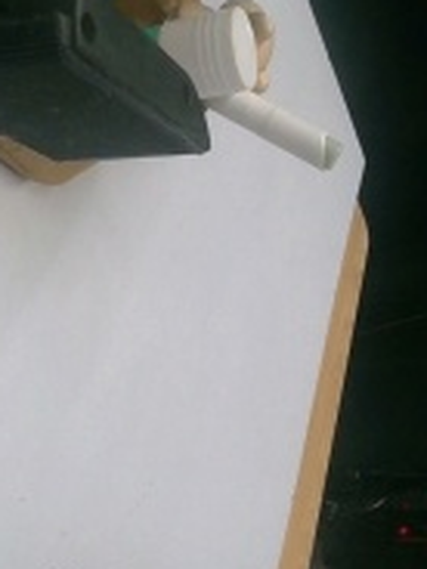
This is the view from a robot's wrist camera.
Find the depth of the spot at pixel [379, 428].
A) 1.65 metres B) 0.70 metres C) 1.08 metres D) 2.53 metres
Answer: A
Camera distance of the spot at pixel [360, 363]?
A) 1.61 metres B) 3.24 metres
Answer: A
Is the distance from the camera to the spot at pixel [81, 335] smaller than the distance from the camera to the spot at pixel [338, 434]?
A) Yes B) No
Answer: A
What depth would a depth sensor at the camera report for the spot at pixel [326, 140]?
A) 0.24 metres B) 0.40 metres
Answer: A
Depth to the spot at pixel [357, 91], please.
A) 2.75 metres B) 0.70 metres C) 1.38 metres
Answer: C
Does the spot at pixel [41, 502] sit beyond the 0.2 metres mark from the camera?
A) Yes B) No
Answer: A
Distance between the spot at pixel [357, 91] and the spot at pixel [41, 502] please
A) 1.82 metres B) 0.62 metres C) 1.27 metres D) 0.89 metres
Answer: C
